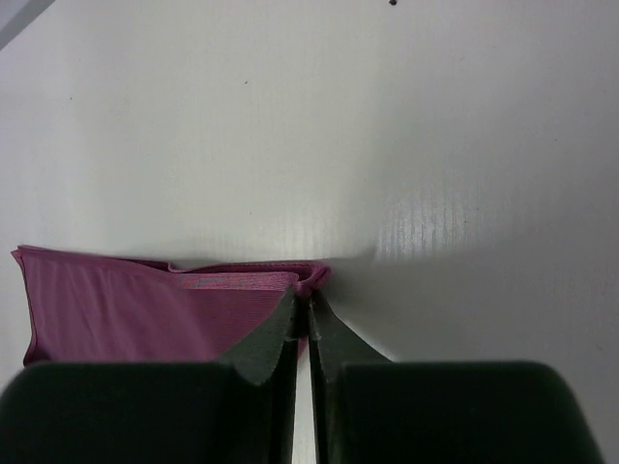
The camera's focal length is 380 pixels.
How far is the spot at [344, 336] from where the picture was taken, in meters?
0.088
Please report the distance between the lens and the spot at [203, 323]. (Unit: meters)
0.204
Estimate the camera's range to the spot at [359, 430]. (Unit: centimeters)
3.7
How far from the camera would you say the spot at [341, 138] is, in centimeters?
13.3
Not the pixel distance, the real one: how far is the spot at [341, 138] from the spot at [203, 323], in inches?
5.0
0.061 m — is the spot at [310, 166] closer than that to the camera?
no
